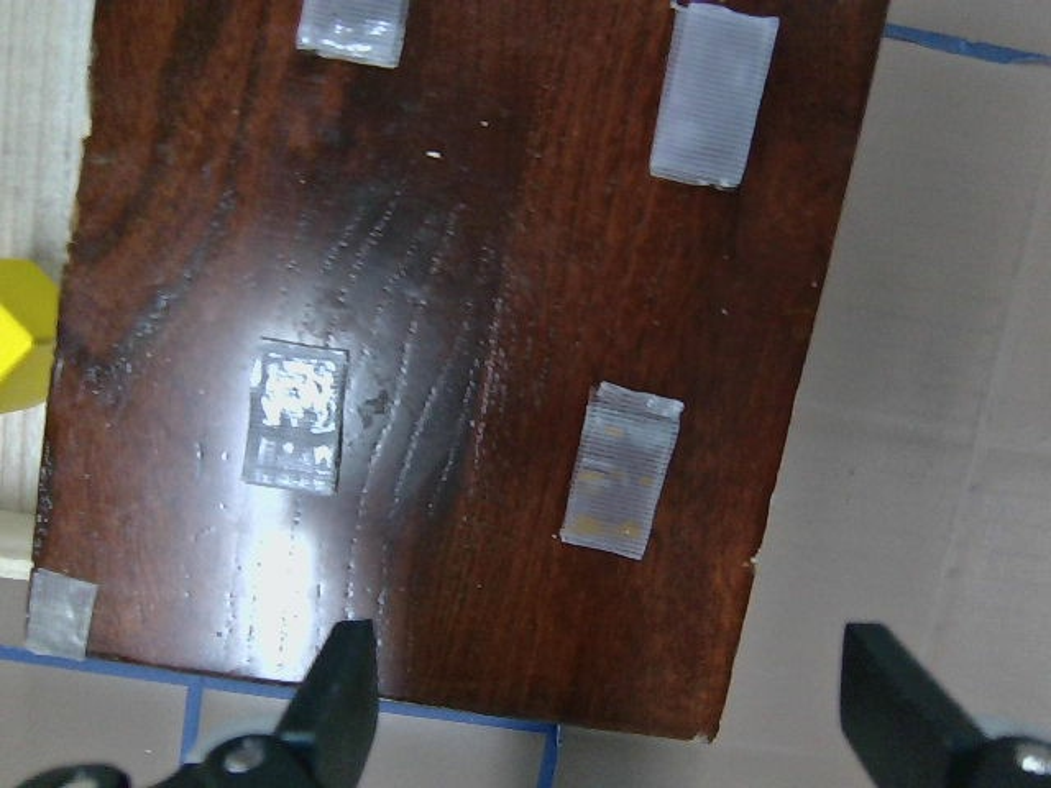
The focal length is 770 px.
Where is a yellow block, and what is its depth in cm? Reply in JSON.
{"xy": [27, 291], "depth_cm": 31.6}
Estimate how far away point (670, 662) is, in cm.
28.4
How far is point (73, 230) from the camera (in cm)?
25.2
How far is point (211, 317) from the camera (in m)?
0.258
